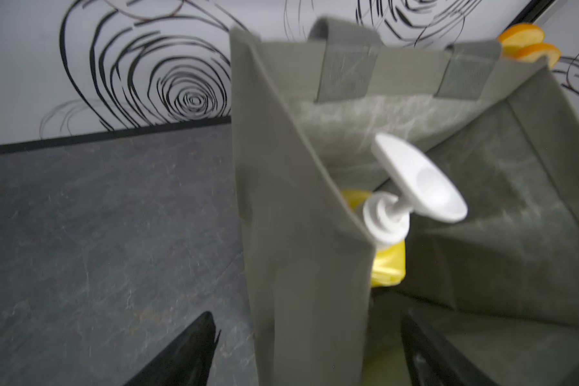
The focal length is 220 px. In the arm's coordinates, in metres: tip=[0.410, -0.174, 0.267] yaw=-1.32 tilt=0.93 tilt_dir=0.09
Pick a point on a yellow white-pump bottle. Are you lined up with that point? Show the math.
Yellow white-pump bottle: pixel (431, 197)
Going straight down, the gripper lands at: (269, 309)
Error right in the image ≈ 0.056 m
Error up in the image ≈ 0.050 m
Image right, in the arm's axes = (cos(yaw), sin(yaw)) = (cos(-1.32), sin(-1.32)) = (0.248, -0.969)
Image up, in the arm's axes = (-sin(yaw), cos(yaw)) = (0.969, 0.248)
Move = error right × image right + error up × image up = 0.056 × (0.248, -0.969) + 0.050 × (0.969, 0.248) = (0.062, -0.042) m
Target = tip + move = (0.410, -0.174) + (0.062, -0.042) = (0.472, -0.216) m
Length of the move = √(0.062² + (-0.042)²) = 0.075 m
Lined up (within 0.02 m)? 0.075 ≥ 0.02, so no
